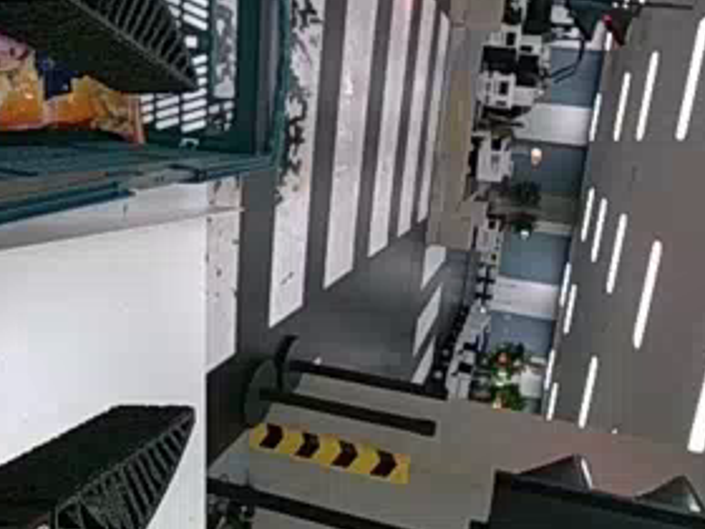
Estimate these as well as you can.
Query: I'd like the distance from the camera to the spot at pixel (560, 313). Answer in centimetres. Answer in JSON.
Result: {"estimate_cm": 1175.5}
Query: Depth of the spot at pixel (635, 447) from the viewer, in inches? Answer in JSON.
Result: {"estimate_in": 110.1}
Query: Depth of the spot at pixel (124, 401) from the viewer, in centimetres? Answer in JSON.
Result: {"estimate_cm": 60.2}
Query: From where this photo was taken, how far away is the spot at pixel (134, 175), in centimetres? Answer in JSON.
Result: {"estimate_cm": 33.1}
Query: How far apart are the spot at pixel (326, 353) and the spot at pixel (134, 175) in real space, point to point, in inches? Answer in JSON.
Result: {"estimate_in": 134.0}
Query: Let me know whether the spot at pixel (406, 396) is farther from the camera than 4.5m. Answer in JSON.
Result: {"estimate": false}
